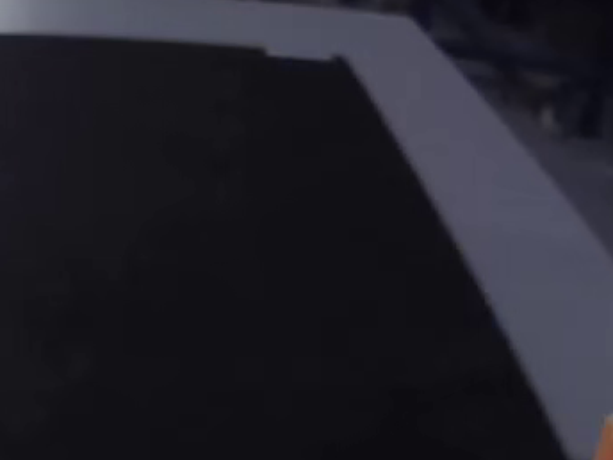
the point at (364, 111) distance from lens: 76.3 cm
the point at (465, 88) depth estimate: 88.8 cm
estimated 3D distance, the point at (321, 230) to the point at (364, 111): 21.8 cm
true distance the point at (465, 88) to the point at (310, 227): 37.3 cm
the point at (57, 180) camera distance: 57.4 cm
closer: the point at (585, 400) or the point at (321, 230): the point at (585, 400)
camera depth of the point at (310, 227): 57.0 cm
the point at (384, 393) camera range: 43.6 cm
